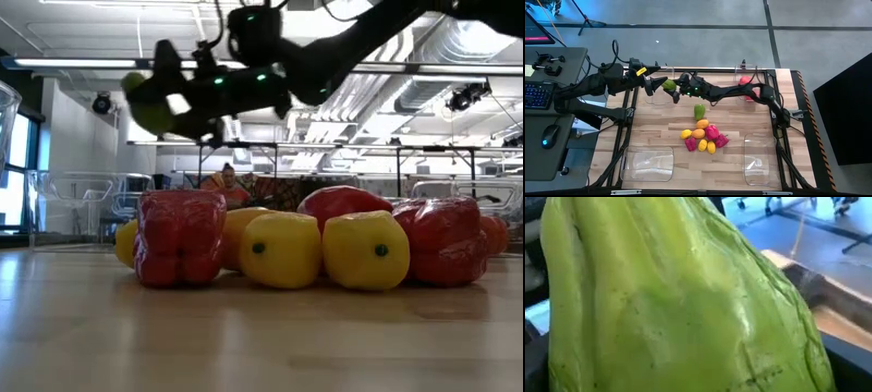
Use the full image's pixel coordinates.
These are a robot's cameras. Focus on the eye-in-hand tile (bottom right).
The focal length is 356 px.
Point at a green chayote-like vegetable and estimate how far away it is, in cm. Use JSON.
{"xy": [672, 300], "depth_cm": 7.3}
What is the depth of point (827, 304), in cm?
42.1
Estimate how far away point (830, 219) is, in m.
2.657
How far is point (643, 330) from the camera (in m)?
0.072
